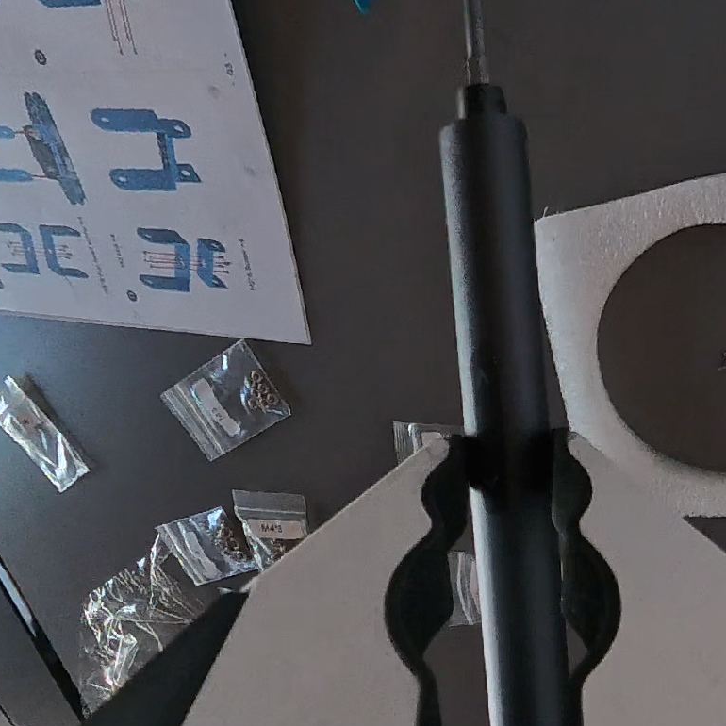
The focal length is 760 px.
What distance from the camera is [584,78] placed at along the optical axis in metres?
0.255

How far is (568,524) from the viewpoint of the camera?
0.122m

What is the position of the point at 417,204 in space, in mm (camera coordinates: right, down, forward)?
(24, -56, 302)

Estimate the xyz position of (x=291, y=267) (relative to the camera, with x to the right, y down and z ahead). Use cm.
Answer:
(-2.5, -3.6, 34.1)

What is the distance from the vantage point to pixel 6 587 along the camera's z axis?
572mm

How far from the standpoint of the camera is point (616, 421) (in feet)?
0.935

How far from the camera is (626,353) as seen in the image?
0.903 ft

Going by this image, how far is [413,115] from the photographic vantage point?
29.1cm

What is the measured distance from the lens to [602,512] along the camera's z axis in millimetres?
102

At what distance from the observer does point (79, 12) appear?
33.9cm

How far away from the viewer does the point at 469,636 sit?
36.7cm
